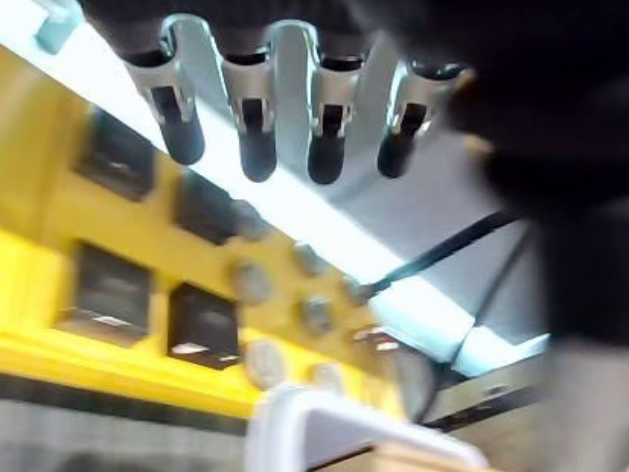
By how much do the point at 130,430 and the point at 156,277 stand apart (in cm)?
26.2

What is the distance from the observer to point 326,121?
0.18 m

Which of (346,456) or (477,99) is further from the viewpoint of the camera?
(346,456)

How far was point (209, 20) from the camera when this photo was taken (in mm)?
75

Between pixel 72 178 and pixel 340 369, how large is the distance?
1.741ft

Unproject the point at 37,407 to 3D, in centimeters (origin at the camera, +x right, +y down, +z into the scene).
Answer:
(-36.6, 22.5, 58.9)

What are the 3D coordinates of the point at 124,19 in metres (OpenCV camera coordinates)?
(-0.029, -0.033, 0.078)

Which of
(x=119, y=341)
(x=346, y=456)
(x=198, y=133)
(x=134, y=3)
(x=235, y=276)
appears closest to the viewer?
(x=134, y=3)

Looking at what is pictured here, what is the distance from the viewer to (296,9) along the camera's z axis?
0.07 m

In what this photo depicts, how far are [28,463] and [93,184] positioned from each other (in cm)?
35.8

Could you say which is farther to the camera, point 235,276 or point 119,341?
point 235,276

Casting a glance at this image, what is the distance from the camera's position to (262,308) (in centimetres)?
75.2

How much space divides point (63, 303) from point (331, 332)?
0.52m

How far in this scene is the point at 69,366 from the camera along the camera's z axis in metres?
0.47

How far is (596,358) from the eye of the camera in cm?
15.4

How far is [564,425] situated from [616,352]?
0.173 feet

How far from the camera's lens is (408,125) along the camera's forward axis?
0.18 m

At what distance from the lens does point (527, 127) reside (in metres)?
0.10

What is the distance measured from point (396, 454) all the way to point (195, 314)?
1.216ft

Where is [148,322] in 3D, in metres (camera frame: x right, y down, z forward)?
(-0.190, 0.098, 0.529)

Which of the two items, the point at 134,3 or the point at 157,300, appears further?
the point at 157,300

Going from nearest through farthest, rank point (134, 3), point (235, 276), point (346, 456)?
point (134, 3) < point (346, 456) < point (235, 276)

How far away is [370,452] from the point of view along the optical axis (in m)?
0.28
